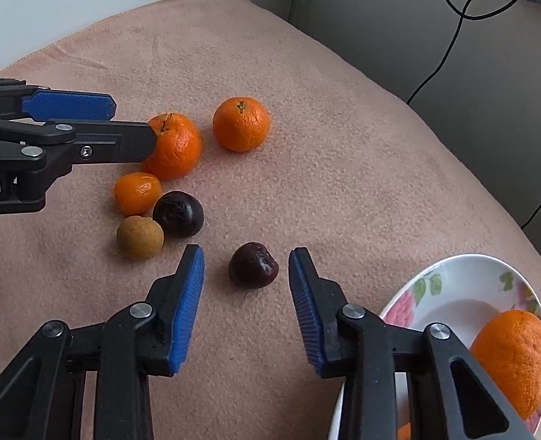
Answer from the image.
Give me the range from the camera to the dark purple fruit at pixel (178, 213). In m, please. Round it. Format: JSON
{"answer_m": 0.15}
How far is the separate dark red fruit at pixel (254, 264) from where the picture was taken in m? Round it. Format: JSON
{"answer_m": 0.14}
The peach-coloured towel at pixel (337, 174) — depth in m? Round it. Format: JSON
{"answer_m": 0.20}
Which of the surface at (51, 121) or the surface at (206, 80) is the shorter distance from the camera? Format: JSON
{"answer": "surface at (51, 121)"}
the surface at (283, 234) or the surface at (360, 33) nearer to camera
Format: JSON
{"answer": "surface at (283, 234)"}
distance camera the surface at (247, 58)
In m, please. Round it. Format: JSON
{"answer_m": 0.24}
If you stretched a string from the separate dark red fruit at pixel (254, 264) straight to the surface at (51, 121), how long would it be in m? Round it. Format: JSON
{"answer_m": 0.11}
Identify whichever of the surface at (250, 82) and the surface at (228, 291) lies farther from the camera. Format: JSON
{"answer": "surface at (250, 82)"}
